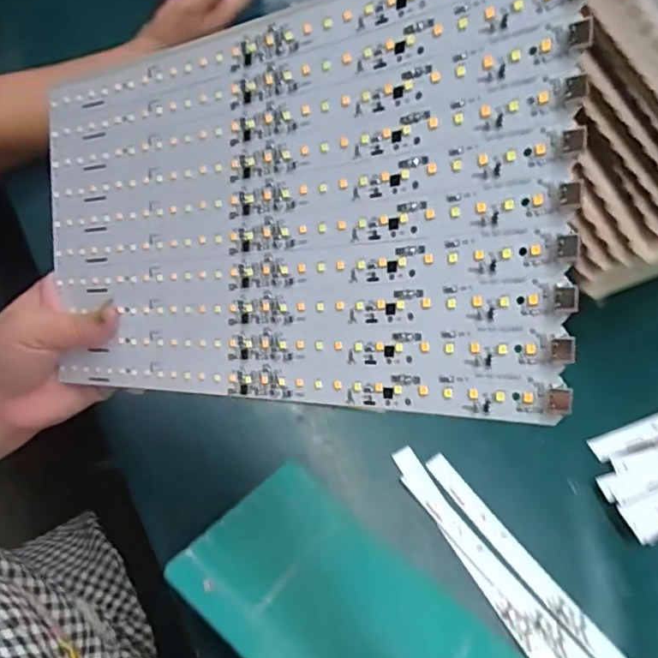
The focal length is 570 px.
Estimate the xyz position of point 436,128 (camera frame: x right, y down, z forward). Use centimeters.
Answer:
(4.0, -7.6, 23.0)

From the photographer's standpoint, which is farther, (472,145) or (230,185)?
(230,185)

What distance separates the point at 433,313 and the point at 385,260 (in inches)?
1.20

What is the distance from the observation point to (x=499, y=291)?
21.4 cm

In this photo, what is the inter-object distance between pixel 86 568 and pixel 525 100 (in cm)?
49.1

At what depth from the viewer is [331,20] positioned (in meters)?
0.26

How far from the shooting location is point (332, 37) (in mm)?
257

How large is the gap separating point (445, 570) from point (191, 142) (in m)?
0.35

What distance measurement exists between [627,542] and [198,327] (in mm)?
379

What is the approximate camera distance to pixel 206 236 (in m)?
0.29

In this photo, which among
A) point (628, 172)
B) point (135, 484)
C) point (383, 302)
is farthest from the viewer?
point (628, 172)

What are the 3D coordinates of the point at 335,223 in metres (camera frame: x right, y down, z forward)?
(0.002, -0.045, 0.252)

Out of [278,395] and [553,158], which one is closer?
[553,158]

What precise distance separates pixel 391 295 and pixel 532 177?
0.217 ft

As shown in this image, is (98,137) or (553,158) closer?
(553,158)

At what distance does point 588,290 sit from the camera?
48.8cm

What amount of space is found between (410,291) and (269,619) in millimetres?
237

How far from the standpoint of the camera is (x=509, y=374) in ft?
0.69

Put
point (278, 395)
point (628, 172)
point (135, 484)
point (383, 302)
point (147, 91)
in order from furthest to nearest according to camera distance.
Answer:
point (628, 172), point (135, 484), point (147, 91), point (278, 395), point (383, 302)

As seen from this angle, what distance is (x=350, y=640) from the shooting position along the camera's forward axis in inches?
14.18

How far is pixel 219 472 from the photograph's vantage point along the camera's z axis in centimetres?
44.2

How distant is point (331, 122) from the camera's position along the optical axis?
0.838 feet

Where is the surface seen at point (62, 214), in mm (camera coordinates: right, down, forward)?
(-158, -67, 336)
